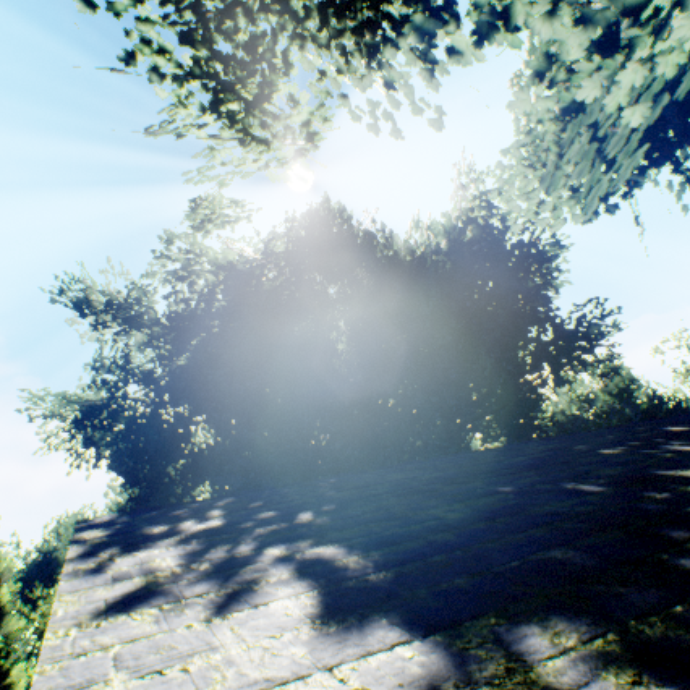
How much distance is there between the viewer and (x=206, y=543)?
361cm

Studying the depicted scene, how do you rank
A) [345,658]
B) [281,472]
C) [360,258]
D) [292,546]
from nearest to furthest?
1. [345,658]
2. [292,546]
3. [360,258]
4. [281,472]

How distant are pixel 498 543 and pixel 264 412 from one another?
21.8 metres

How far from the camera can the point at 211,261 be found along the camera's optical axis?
83.4 feet

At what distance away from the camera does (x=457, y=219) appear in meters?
22.0

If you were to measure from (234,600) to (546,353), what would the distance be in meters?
21.8

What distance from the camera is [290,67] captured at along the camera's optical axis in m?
8.70

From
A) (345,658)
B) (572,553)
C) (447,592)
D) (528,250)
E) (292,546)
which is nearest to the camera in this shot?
(345,658)

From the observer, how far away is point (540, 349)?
2094cm

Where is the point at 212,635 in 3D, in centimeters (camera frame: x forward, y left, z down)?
(189, 47, 102)

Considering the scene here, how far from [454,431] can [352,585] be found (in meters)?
23.8

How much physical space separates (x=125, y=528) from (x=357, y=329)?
19.0 meters

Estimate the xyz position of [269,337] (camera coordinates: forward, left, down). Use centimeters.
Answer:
(2192, 319, -35)

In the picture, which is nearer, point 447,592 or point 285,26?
point 447,592

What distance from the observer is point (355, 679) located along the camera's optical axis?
1.44 m

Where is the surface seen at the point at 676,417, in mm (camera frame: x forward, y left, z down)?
(9958, -6296, 1352)

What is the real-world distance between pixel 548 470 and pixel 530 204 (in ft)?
24.3

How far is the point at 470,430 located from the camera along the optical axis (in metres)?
28.6

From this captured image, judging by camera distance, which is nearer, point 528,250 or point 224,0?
point 224,0

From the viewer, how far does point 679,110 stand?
9.46 m

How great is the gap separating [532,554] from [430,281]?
61.9ft

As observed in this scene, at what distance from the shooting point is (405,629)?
1.72 metres
